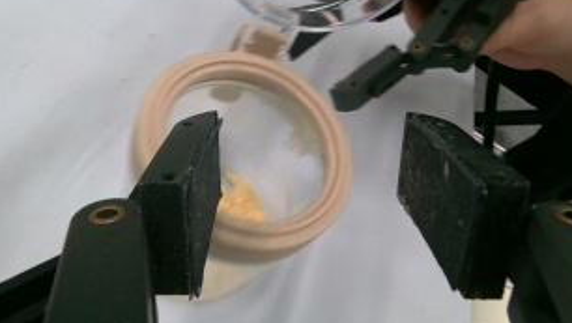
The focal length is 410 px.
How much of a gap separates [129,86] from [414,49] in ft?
0.530

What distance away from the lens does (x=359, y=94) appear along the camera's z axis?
202mm

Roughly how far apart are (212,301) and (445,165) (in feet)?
0.498

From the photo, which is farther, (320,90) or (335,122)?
(320,90)

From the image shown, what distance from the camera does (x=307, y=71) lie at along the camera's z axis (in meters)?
0.305

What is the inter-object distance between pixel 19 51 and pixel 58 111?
0.145ft

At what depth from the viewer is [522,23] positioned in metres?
0.239

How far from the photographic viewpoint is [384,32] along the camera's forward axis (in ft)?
1.210

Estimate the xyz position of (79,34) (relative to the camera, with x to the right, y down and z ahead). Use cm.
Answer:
(-12.7, -7.8, 23.9)

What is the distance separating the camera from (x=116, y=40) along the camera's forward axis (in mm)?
249

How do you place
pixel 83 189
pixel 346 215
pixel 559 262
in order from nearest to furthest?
1. pixel 559 262
2. pixel 83 189
3. pixel 346 215

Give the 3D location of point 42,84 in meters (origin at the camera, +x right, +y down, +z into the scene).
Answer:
(-0.134, -0.042, 0.215)

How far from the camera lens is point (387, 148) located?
303 millimetres

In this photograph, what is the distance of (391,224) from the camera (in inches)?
10.69

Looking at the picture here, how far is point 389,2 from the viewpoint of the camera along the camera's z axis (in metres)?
0.142

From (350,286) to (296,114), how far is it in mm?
119

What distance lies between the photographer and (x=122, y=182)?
0.210m

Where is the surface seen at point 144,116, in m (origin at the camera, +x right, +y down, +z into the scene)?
(-0.046, -0.015, 0.129)

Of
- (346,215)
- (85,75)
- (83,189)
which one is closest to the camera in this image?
(83,189)

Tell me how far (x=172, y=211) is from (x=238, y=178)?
0.543ft

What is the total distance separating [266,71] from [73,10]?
0.533 feet

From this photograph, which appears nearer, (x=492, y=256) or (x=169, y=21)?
(x=492, y=256)
